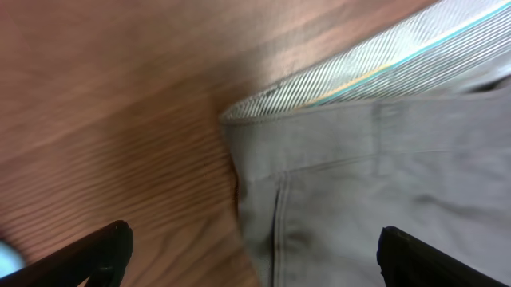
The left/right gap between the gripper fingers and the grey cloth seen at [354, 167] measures 67 mm right.
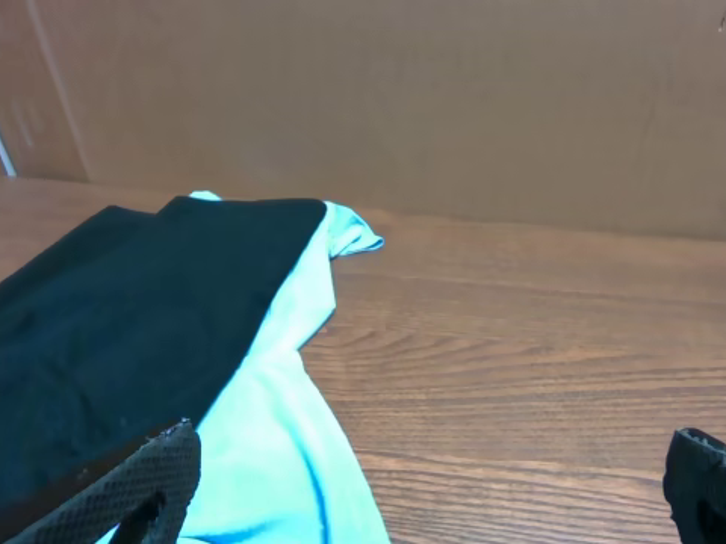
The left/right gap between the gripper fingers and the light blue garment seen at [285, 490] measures 81 mm left.
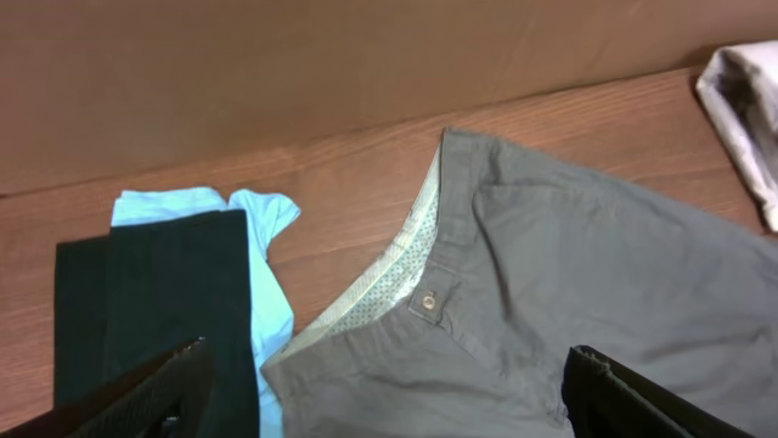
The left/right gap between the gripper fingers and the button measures 45 mm right.
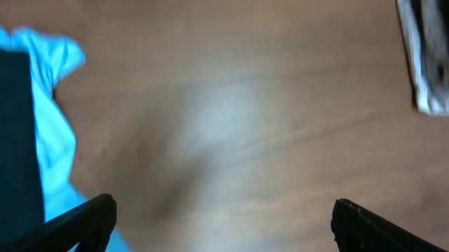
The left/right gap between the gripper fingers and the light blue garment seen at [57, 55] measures 252 mm left.
